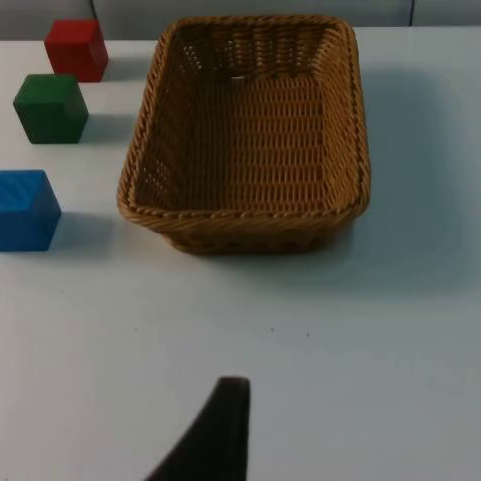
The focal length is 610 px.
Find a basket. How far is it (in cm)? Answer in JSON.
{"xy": [245, 216], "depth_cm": 45.8}
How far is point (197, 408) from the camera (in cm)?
42.8
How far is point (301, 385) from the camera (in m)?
0.436
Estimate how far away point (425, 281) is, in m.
0.494
